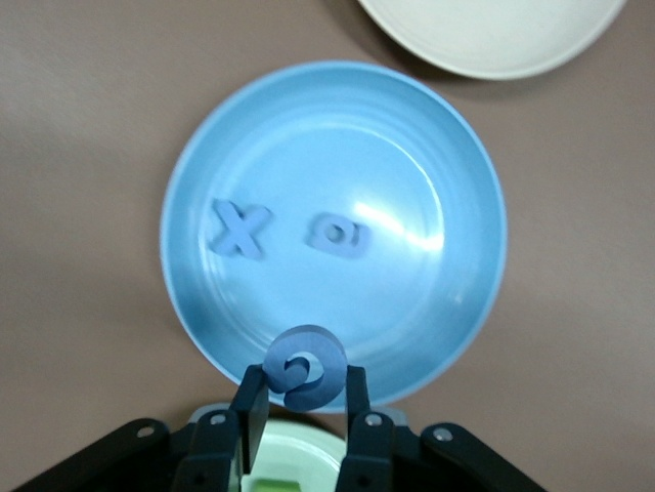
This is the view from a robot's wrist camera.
**Estimate the true distance between point (617,38) and point (24,407). (Unit: inches) Roughly is fine.**
17

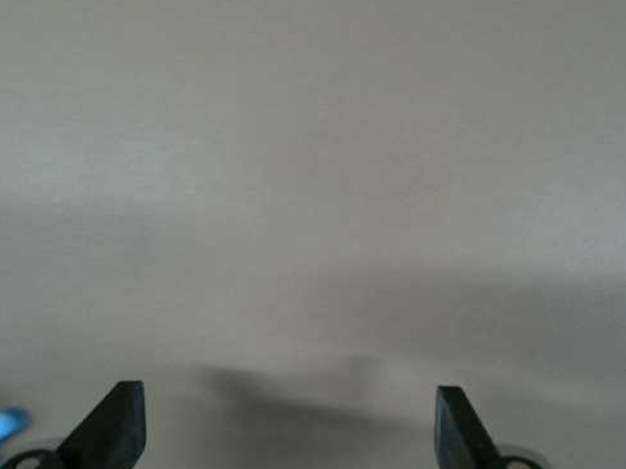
**Estimate the true distance between point (496,139) and point (228,373). (Unit: inches) Roughly is fine.**
5

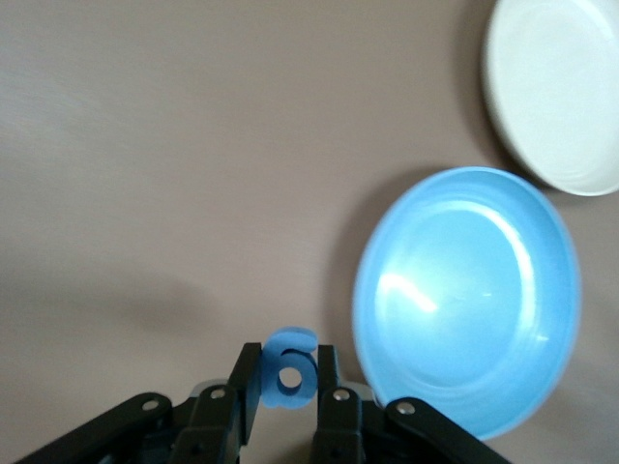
**Estimate the true distance between point (504,165) and point (405,341). (Unit: inches) Roughly is fine.**
6

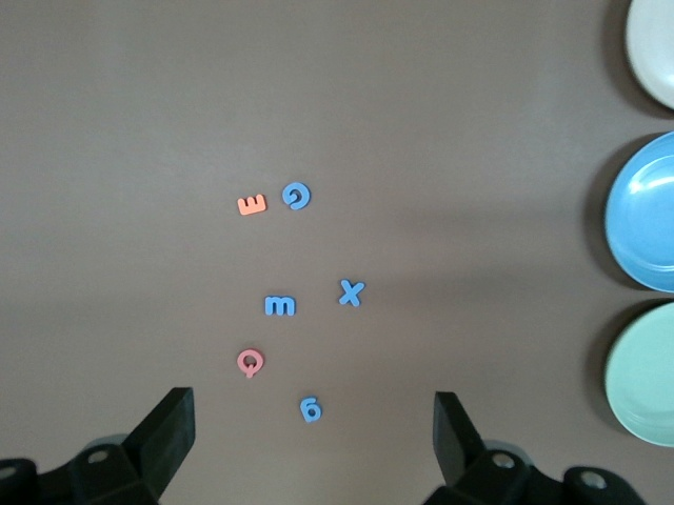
**Estimate the true distance between point (563,105) and point (352,248). (Unit: inches) Roughly is fine.**
12

